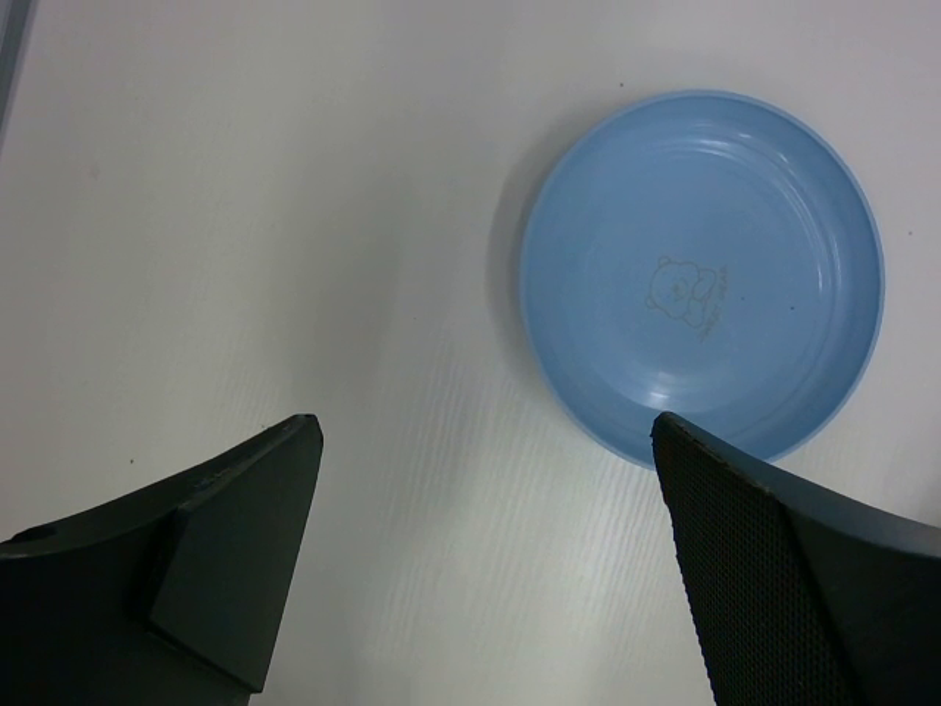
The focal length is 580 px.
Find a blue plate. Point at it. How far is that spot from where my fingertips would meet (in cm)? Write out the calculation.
Where the fingertips would meet: pixel (481, 428), depth ≈ 14.9 cm
Blue plate: pixel (700, 278), depth ≈ 31.9 cm
Forward = object depth - fingertip depth = 31.9 - 14.9 = 17.0 cm
Right of the fingertips ≈ 12.3 cm
Down from the fingertips ≈ -6.1 cm
Total distance = √(forward² + right² + down²) = √(17.0² + 12.3² + (-6.1)²) = 21.9 cm
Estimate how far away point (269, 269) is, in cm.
30.1
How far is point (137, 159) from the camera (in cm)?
29.3
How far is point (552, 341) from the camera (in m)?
0.305
